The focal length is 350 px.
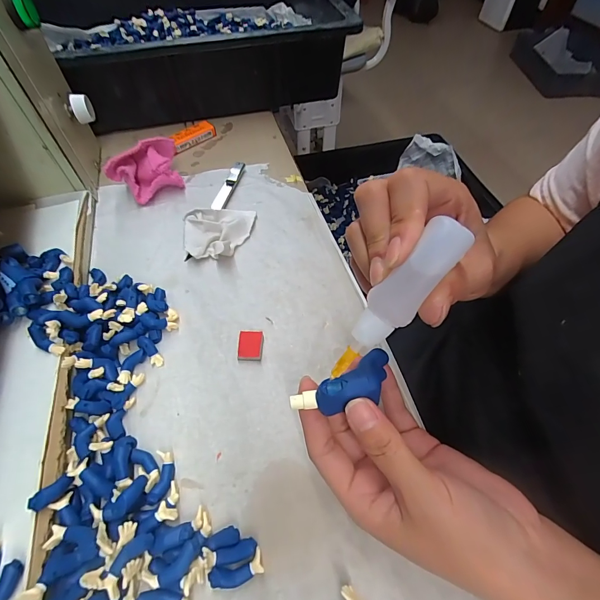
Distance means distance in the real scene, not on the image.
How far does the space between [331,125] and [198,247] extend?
113.4 centimetres

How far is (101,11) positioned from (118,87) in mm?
271

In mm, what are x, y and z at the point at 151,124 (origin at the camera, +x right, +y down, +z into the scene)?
(-189, -224, 441)

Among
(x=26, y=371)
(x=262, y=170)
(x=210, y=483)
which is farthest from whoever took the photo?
(x=262, y=170)

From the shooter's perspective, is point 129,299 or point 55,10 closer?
point 129,299

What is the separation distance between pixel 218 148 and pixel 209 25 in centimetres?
30.7

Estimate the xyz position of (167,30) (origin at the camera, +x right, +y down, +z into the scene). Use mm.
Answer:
(-209, -426, 547)

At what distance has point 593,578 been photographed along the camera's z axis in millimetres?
160

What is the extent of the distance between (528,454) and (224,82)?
481 millimetres

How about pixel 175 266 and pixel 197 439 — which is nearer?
pixel 197 439

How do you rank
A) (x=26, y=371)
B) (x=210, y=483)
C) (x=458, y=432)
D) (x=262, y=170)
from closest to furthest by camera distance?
1. (x=210, y=483)
2. (x=26, y=371)
3. (x=458, y=432)
4. (x=262, y=170)

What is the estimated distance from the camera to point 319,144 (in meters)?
1.659

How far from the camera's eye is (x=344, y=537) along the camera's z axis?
0.199m

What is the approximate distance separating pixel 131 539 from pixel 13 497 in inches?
3.01

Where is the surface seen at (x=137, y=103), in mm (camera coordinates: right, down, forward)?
(-194, -235, 414)

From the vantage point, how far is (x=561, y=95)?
192.6cm

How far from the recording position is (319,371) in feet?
0.836

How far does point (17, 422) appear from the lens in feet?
0.729

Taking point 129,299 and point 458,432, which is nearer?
point 129,299

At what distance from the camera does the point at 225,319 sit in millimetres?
282

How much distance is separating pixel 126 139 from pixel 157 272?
0.233 meters

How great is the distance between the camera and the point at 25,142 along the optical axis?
0.299 meters

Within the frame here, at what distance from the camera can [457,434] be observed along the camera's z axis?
306 millimetres
